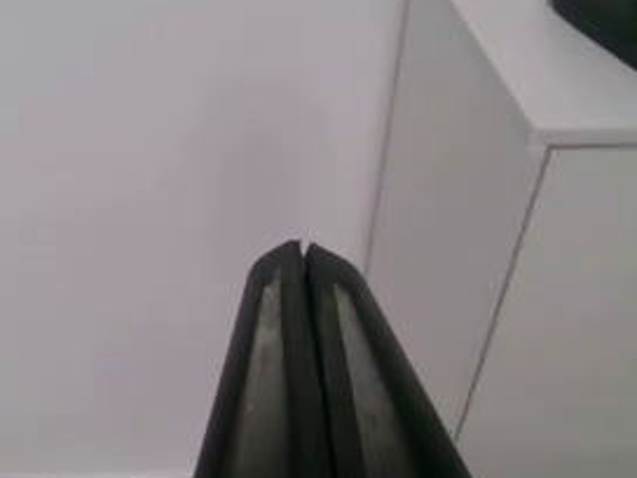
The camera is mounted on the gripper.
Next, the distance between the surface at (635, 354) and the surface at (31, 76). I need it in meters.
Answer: approximately 0.540 meters
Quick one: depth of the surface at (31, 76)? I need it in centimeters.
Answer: approximately 66.7 centimeters
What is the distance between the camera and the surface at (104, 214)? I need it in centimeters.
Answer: approximately 76.3 centimeters
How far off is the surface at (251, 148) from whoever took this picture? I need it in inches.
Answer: approximately 29.3 inches
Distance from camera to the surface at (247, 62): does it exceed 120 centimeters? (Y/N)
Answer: N
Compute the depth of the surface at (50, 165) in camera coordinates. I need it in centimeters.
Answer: approximately 72.1 centimeters
